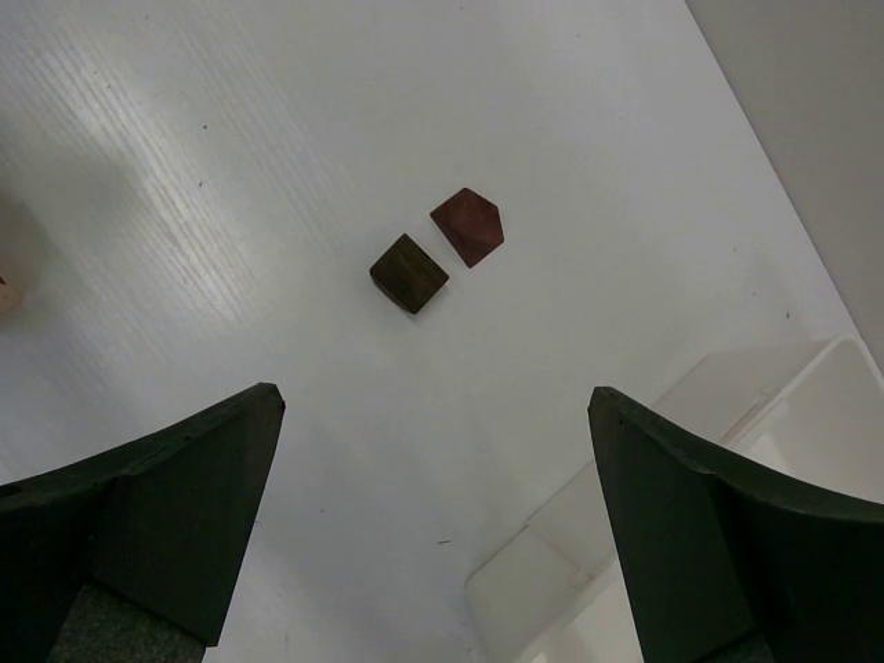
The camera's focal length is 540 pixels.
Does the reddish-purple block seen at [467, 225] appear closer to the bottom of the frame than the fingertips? no
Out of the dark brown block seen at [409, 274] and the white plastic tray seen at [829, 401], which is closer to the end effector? the dark brown block
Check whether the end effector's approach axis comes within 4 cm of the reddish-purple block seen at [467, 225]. no
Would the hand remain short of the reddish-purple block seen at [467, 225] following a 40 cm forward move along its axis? no
